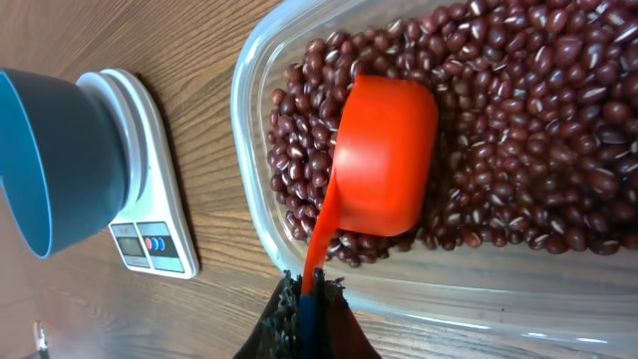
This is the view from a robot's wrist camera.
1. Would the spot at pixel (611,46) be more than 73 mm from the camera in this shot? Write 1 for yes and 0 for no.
1
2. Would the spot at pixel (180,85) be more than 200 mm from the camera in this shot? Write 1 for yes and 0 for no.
1
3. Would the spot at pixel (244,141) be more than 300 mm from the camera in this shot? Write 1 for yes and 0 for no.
0
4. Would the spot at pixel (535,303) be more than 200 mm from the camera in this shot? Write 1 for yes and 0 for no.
0
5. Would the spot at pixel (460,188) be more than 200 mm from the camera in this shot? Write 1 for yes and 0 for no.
0
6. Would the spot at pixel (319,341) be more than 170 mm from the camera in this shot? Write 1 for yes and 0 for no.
0
